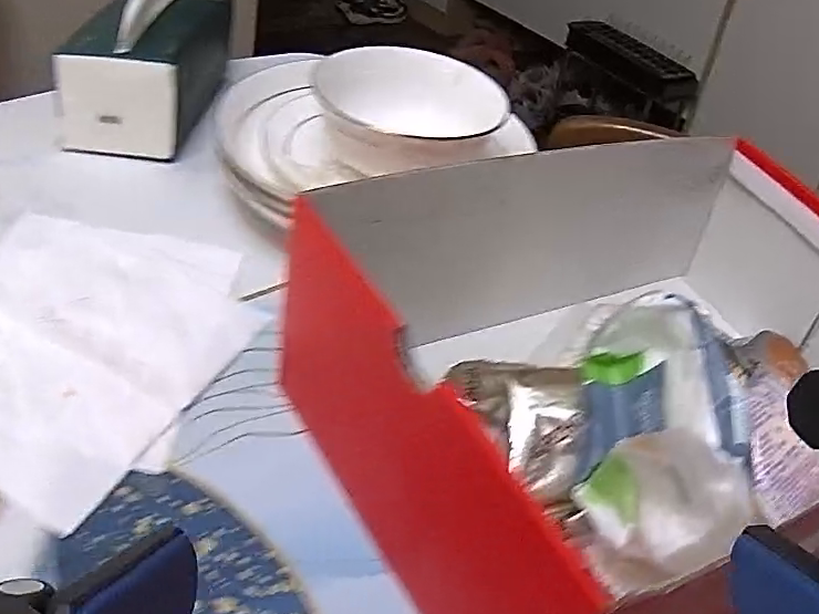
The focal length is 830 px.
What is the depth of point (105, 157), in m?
0.513
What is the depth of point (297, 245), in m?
0.335
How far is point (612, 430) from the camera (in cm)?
32.1
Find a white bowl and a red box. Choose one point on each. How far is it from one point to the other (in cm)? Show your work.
White bowl: at (384, 95), depth ≈ 49.5 cm
Red box: at (415, 274), depth ≈ 39.6 cm
Offset in the image plane ≈ 12.2 cm
Depth offset = 49.5 - 39.6 = 9.9 cm
Straight-line distance = √(offset in the image plane² + depth offset²) = √(12.2² + 9.9²) = 15.7 cm
